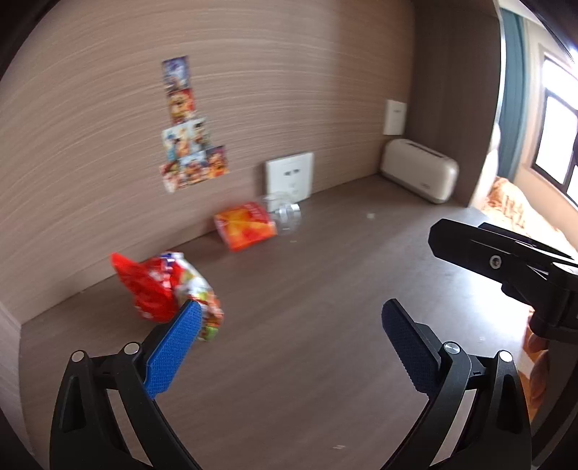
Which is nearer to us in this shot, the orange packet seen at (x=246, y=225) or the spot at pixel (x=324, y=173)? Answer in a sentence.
In the comparison between the orange packet seen at (x=246, y=225) and the spot at pixel (x=324, y=173), the closer to the camera is the orange packet seen at (x=246, y=225).
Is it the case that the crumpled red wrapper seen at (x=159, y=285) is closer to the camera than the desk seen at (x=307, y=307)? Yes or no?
yes
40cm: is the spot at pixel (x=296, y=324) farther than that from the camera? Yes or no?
no
